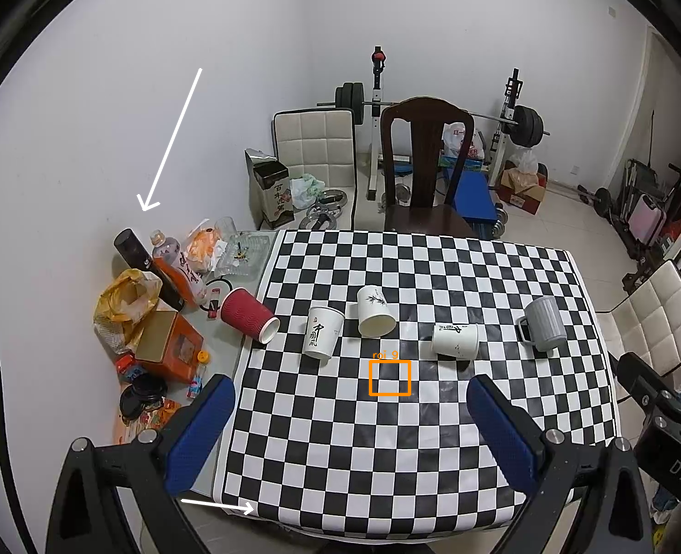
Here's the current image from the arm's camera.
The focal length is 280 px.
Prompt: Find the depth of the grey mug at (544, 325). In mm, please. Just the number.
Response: 463

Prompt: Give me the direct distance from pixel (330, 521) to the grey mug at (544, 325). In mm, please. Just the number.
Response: 552

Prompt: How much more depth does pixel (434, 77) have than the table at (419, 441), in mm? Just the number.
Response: 1228

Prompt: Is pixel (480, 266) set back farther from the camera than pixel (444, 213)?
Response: no

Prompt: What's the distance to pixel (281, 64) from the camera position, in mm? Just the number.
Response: 1164

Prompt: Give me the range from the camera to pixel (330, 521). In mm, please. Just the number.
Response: 334

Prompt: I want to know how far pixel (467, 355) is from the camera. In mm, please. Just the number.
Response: 468

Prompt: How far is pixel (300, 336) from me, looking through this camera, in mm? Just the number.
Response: 564

